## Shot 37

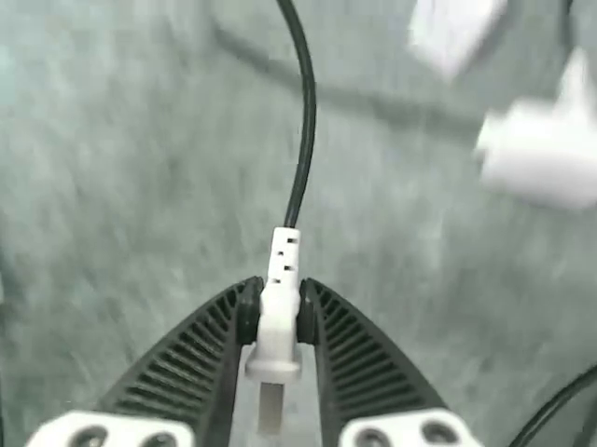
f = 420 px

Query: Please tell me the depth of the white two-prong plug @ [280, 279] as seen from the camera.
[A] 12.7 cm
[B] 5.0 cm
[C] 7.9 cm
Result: A
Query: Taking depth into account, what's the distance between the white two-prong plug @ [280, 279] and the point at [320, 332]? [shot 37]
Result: 2.6 cm
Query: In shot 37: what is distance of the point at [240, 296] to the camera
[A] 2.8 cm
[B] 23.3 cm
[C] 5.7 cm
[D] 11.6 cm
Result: D
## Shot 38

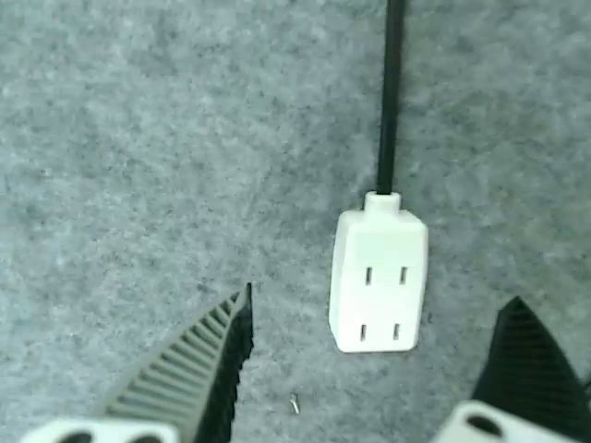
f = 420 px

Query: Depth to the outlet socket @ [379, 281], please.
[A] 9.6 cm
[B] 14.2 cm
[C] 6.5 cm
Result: B
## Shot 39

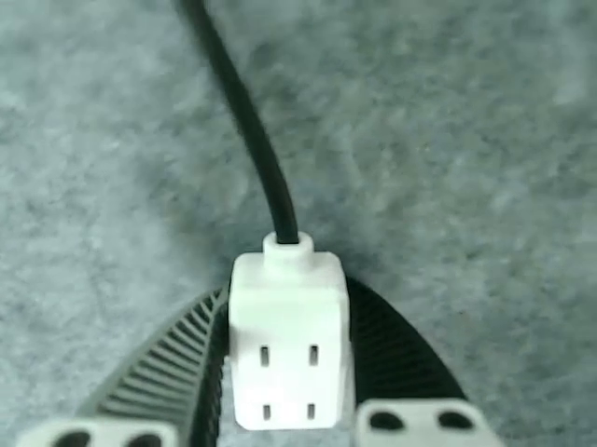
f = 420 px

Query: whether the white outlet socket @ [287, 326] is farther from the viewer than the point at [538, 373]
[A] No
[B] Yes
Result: A
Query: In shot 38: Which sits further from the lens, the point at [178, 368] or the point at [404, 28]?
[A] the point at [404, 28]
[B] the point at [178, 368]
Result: A
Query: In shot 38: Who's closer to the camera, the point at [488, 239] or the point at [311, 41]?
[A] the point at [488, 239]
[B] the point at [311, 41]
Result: B
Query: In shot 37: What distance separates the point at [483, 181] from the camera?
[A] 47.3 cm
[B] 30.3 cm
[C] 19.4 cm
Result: C
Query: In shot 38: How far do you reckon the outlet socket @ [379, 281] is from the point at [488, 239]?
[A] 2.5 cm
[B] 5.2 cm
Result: B
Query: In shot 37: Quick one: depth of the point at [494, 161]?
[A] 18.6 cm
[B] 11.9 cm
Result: A
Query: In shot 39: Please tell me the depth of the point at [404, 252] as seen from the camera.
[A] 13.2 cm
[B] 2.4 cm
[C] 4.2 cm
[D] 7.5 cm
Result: A
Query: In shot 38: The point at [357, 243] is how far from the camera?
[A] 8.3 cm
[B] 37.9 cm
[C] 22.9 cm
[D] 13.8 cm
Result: D
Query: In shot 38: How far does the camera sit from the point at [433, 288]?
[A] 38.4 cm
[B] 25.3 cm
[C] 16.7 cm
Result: C
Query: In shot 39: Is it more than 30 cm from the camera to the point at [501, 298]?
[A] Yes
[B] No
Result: B
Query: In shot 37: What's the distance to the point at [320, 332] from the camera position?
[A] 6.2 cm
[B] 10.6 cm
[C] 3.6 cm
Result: B
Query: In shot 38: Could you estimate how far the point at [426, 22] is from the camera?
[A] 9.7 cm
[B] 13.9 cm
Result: B
